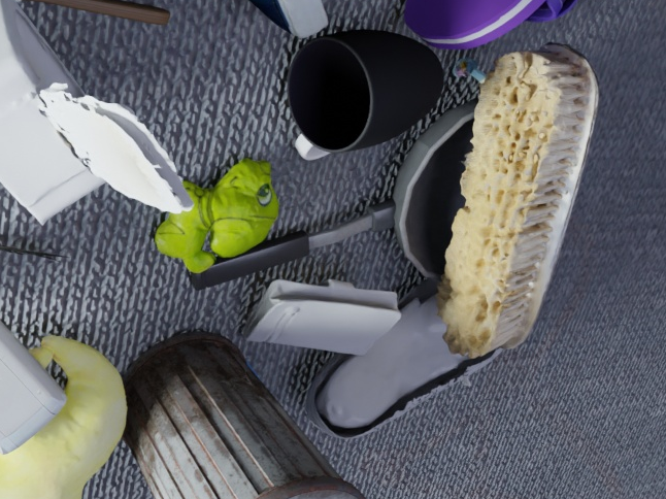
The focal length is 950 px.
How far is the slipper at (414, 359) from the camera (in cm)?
86.9
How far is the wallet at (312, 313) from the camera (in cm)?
78.2
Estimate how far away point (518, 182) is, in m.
0.727
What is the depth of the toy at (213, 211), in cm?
70.5
